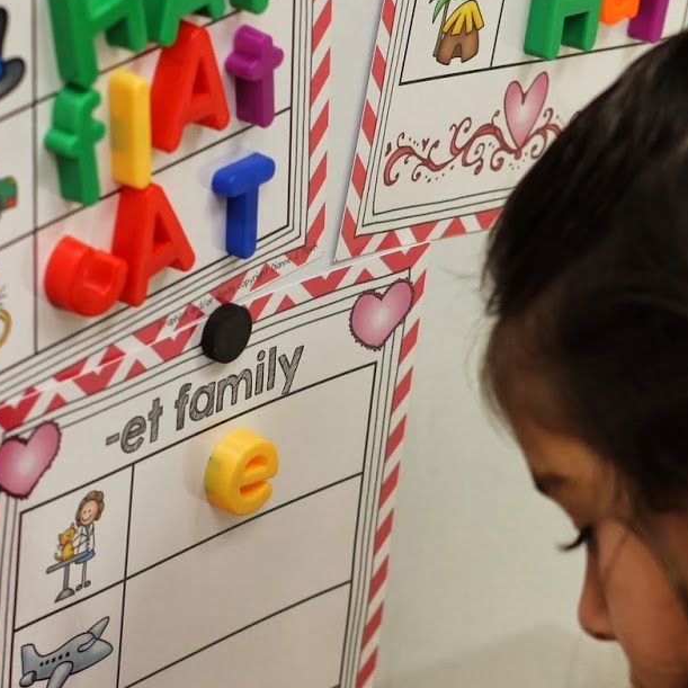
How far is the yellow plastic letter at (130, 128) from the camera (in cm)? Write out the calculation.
Edge pixels: (128, 70), (131, 188)
Actual span ≈ 4.2 cm
Span in the image = √((131 - 128)² + (188 - 70)²) = 118 px
Focal length ≈ 2130 px
Depth = focal length · actual span / span in the image = 2130 · 4.2 / 118 = 75.8 cm
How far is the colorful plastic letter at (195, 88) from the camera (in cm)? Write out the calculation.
Edge pixels: (180, 25), (180, 144)
Actual span ≈ 4.3 cm
Span in the image = 144 - 25 = 119 px
Depth = focal length · actual span / span in the image = 2130 · 4.3 / 119 = 77.0 cm
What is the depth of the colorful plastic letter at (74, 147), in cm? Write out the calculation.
Edge pixels: (77, 89), (69, 203)
Actual span ≈ 3.9 cm
Span in the image = √((77 - 69)² + (203 - 89)²) = 114 px
Depth = focal length · actual span / span in the image = 2130 · 3.9 / 114 = 72.9 cm
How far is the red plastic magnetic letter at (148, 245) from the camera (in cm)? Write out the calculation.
Edge pixels: (140, 188), (140, 305)
Actual span ≈ 4.3 cm
Span in the image = 305 - 188 = 117 px
Depth = focal length · actual span / span in the image = 2130 · 4.3 / 117 = 78.3 cm
